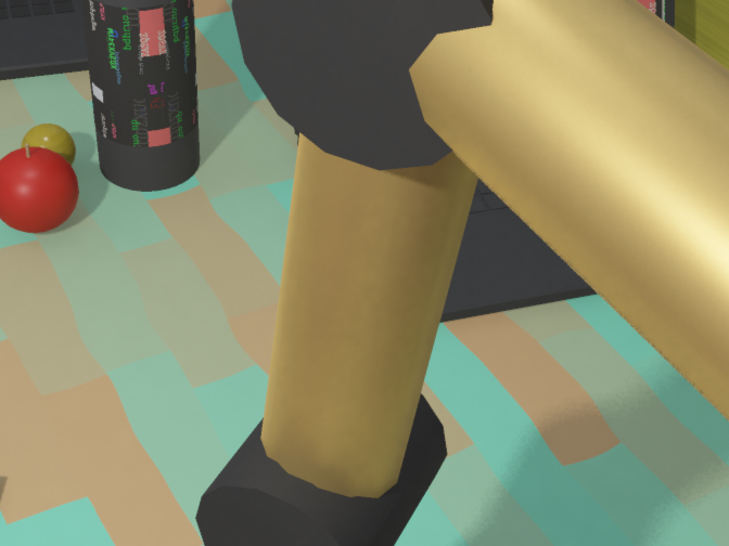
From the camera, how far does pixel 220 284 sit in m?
0.780

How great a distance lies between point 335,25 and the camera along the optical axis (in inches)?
9.85

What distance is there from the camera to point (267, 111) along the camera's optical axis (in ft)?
3.091

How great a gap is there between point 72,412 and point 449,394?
228 millimetres

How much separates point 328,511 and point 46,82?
68.0 cm

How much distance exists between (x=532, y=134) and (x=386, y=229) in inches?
3.04

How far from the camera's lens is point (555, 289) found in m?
0.779

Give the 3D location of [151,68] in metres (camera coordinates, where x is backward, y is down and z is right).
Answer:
(-0.786, -0.139, -0.145)

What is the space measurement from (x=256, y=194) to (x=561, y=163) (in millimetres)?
649

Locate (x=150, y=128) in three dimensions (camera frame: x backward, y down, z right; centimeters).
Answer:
(-81.7, -10.2, -15.1)

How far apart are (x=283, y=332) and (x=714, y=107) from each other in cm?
16.3

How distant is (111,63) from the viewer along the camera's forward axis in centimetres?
78.4

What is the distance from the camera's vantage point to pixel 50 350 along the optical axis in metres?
0.724

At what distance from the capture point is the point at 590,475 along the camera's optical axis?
67.6 cm

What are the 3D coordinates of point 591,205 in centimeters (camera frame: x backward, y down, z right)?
(-21.7, -1.3, 4.2)

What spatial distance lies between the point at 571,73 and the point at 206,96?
0.758 meters

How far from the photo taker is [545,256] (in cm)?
80.4

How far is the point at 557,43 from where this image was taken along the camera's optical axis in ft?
0.740
